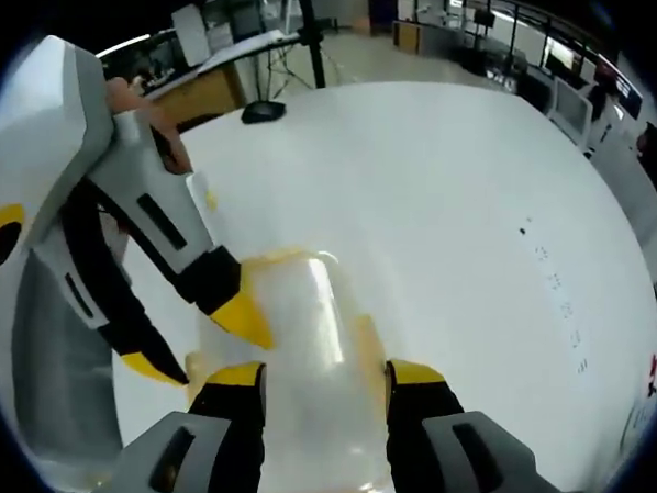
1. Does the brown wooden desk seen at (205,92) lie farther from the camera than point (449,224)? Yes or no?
yes
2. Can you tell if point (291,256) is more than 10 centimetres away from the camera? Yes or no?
yes
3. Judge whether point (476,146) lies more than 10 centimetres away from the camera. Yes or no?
yes
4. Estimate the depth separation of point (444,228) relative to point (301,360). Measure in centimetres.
roughly 5.5 centimetres
